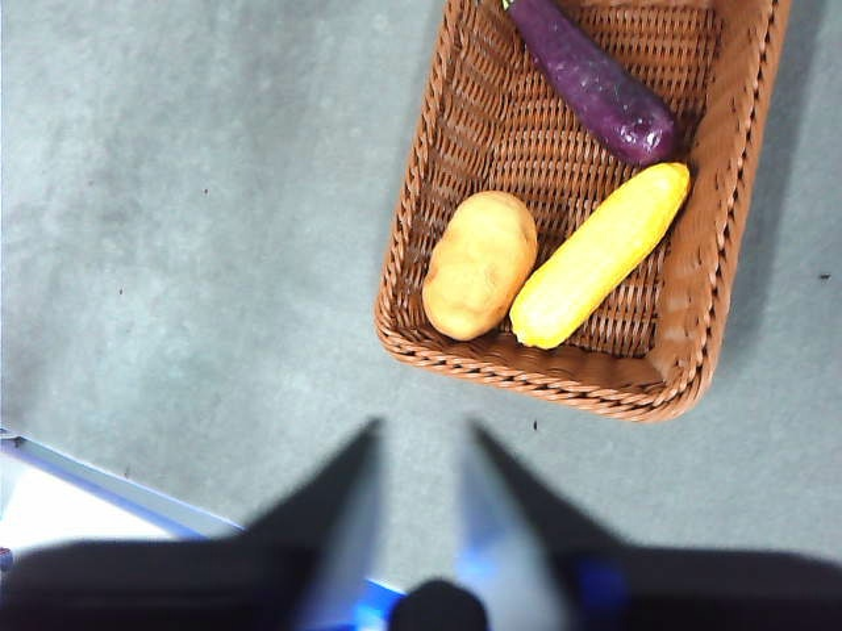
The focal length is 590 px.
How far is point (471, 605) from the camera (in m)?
0.091
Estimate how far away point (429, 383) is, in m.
0.414
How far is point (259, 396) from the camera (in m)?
0.461
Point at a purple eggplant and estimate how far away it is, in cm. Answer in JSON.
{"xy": [626, 117], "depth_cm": 33.8}
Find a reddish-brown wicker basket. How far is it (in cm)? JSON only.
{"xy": [495, 128], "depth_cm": 40.9}
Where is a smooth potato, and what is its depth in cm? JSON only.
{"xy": [487, 250], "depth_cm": 34.0}
